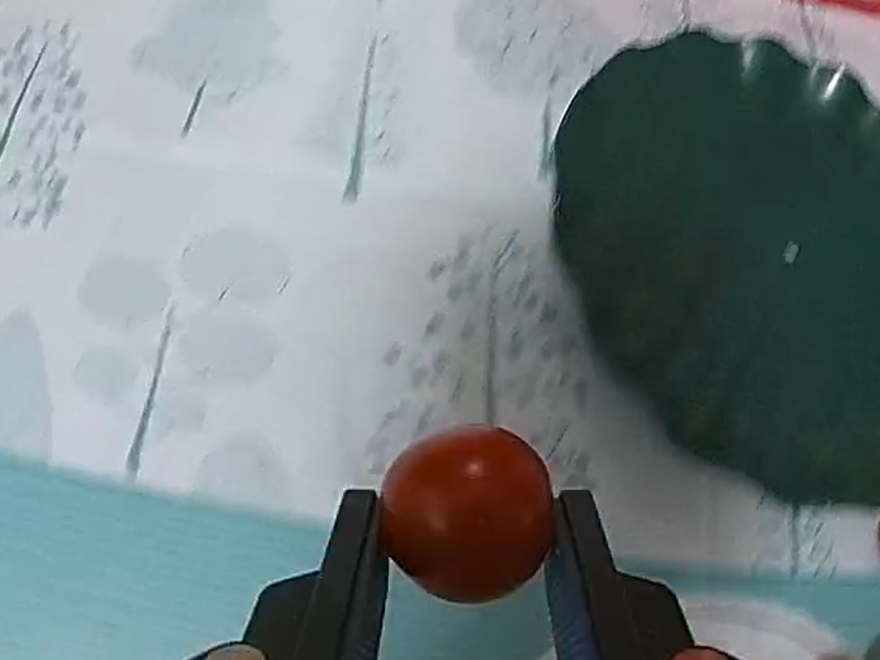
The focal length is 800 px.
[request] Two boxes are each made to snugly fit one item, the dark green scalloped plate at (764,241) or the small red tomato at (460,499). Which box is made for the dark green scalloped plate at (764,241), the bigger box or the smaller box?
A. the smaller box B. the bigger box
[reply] B.
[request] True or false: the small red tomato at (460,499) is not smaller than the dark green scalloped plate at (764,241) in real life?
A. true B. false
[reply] B.
